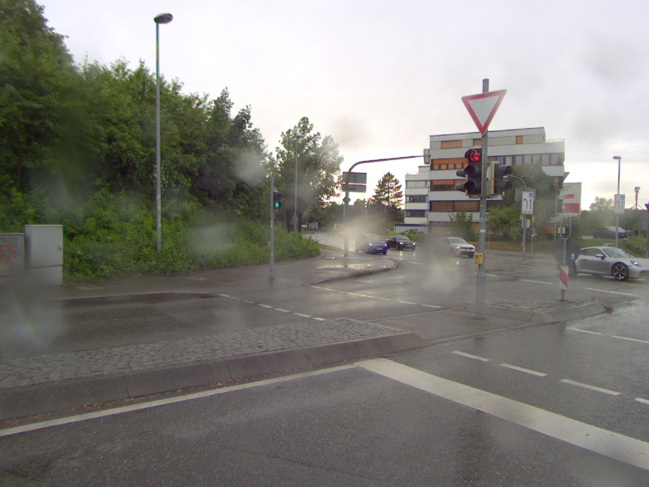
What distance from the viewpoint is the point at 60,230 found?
1354 centimetres

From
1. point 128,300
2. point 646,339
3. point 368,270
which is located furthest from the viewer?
point 368,270

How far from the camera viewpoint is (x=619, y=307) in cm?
1003

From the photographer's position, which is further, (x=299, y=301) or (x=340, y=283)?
(x=340, y=283)

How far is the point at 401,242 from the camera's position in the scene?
4453 centimetres

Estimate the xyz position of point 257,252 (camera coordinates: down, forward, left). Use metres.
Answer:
(0.39, 20.13, 2.95)

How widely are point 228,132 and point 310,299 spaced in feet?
48.1

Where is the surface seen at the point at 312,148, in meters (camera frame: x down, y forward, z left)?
(-9.24, 46.48, 1.21)

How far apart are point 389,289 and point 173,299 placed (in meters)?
5.87

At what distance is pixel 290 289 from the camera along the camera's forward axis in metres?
12.0

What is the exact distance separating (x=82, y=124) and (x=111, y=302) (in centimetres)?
792

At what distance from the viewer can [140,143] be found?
18389 mm

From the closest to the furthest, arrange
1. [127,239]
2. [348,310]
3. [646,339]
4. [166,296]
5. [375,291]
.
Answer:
1. [646,339]
2. [348,310]
3. [166,296]
4. [375,291]
5. [127,239]

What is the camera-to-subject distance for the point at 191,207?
791 inches

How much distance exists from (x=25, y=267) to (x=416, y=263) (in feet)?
53.9

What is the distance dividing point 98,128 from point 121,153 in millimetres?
1353

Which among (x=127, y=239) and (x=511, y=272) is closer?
(x=511, y=272)

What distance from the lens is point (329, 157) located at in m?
47.5

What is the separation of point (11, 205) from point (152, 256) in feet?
13.6

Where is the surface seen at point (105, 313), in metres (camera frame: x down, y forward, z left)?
(1.94, 13.02, 6.27)

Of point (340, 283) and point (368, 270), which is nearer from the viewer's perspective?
point (340, 283)

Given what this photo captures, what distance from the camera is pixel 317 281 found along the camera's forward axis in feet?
46.9

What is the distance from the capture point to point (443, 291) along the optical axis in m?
12.2
